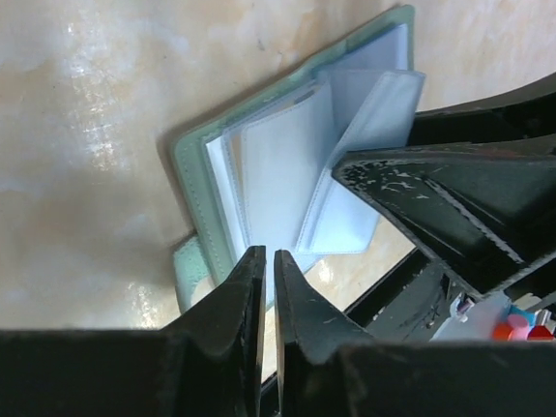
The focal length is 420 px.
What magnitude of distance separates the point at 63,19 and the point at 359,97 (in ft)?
0.374

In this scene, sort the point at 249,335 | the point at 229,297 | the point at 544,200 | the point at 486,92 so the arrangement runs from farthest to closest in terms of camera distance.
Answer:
the point at 486,92, the point at 544,200, the point at 229,297, the point at 249,335

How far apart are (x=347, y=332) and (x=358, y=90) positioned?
123 millimetres

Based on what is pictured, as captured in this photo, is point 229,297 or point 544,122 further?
point 544,122

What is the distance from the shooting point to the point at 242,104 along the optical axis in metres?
0.157

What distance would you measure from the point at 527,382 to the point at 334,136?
6.46 inches

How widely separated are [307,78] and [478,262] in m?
0.104

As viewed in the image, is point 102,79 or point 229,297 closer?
point 229,297

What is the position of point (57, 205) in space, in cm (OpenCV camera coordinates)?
(-6.4, -0.1, 11.9)

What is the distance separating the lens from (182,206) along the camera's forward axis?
153mm

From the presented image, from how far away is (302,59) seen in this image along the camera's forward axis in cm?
17.6

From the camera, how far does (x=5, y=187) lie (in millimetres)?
107

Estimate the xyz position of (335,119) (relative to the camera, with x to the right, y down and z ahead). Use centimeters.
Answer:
(2.5, -3.9, 18.5)

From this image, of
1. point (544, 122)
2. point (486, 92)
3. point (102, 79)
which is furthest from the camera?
point (486, 92)

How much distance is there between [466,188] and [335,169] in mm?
51

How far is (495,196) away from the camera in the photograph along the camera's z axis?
0.524 feet

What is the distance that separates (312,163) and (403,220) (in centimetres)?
4.6

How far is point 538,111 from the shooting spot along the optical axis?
17.4cm

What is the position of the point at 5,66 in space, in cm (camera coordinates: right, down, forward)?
(-6.7, -3.5, 9.9)

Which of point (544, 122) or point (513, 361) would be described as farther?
point (544, 122)

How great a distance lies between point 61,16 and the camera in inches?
4.11

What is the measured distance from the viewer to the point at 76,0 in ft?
0.348

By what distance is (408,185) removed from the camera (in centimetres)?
16.7
